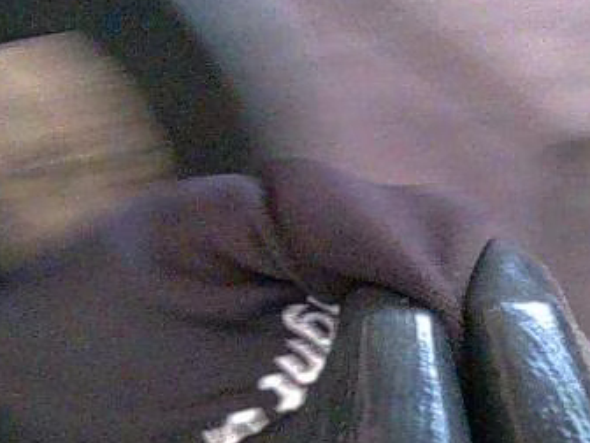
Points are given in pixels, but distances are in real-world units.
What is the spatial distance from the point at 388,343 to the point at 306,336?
44mm

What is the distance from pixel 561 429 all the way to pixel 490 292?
0.057 ft

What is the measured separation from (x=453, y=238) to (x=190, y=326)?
6.0 cm

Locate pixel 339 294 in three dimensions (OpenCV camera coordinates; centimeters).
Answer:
(0.6, 0.9, 8.9)

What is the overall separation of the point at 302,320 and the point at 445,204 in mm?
32

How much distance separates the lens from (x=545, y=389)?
6.1cm

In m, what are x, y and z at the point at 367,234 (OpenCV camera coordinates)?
(0.009, 0.002, 0.084)

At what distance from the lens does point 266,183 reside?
0.104 m

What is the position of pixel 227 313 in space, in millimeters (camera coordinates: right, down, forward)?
(-11, 16, 120)

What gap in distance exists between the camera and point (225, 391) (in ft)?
0.394

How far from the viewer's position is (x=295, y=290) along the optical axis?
0.364 ft

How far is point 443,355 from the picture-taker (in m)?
0.068

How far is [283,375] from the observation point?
0.113 metres

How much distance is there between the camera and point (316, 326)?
0.110m

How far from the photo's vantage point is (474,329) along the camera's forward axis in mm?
70

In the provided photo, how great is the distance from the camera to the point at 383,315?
0.236ft
